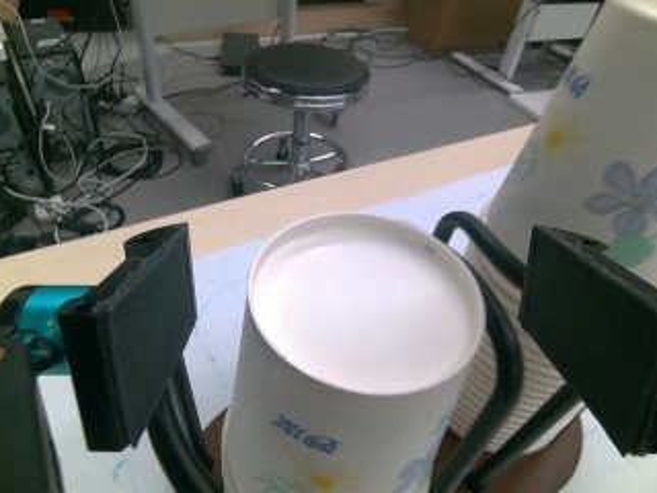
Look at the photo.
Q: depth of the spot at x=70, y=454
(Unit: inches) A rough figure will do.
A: 8
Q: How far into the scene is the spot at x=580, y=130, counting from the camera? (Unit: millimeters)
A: 123
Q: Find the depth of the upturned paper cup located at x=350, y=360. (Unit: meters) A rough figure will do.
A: 0.10
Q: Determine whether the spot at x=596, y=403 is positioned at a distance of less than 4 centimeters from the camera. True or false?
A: False
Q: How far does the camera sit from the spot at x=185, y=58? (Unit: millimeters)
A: 2107
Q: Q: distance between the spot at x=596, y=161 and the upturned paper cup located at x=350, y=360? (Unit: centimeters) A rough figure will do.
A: 9
